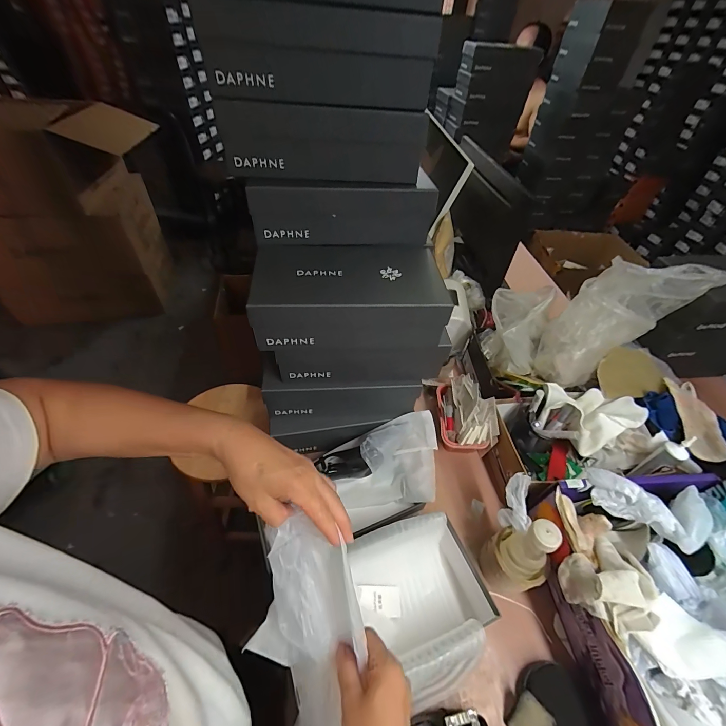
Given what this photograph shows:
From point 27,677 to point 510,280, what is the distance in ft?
3.597

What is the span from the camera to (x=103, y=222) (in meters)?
1.380

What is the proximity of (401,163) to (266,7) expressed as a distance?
0.276 m

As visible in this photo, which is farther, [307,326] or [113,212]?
[113,212]

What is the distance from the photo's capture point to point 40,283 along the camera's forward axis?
1.576m

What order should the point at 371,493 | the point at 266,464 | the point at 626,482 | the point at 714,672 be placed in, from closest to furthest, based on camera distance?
the point at 266,464
the point at 714,672
the point at 626,482
the point at 371,493

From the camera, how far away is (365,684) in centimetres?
32.2

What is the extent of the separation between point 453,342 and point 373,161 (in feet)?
1.642

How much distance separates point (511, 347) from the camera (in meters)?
0.735

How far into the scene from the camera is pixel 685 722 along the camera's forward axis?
400 mm

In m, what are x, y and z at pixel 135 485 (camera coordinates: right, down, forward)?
(-0.898, 0.484, 1.337)

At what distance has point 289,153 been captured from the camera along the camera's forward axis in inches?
21.95

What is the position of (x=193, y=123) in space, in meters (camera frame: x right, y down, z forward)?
(-0.930, -1.316, 1.858)

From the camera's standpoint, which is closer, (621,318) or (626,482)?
(626,482)

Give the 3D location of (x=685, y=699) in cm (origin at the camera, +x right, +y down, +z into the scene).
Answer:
(39.8, 41.6, 41.8)

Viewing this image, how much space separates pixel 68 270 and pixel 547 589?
2.063 metres

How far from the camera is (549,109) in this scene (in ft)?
5.771

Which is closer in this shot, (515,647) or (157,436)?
(157,436)

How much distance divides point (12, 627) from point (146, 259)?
5.450 ft

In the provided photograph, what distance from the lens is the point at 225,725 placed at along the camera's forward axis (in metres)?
0.321

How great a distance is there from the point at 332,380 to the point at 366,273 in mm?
204

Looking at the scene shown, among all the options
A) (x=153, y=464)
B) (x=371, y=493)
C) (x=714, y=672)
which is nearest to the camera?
(x=714, y=672)

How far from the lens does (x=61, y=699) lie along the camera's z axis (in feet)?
0.613
